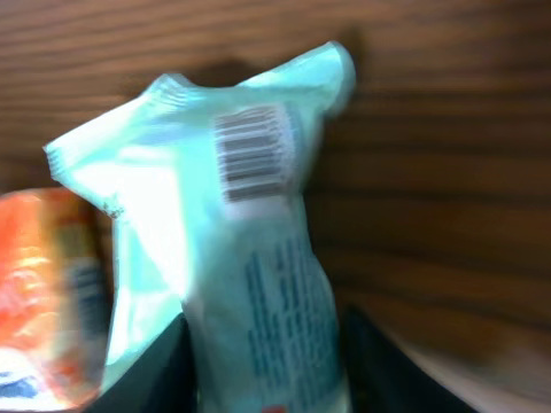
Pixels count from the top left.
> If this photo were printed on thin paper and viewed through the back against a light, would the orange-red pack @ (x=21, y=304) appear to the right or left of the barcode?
right
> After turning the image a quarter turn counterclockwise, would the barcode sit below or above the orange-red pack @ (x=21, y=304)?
above
